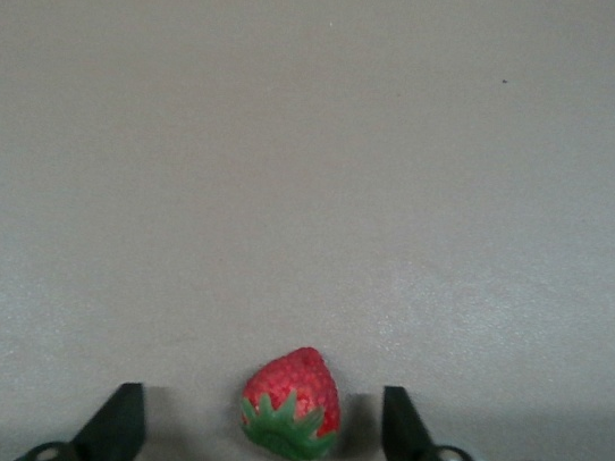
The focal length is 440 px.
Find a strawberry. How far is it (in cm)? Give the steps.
Position in the image: (291, 405)
Edges: (269, 363), (313, 459)
Span in pixels = √((313 − 269)² + (459 − 363)²) = 106 px
Actual span ≈ 3.1 cm
Distance from the camera = focal length × actual span / span in pixels = 440 × 3.1 / 106 = 12.9 cm
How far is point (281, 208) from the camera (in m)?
0.174
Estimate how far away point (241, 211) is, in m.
0.172
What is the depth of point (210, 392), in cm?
15.0
